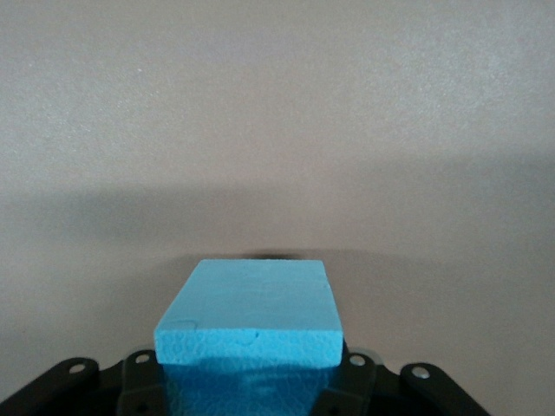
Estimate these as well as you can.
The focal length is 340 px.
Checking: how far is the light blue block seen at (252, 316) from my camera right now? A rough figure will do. 4 inches.
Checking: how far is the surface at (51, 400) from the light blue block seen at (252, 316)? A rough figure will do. 2 inches.
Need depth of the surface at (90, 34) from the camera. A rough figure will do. 7 inches.
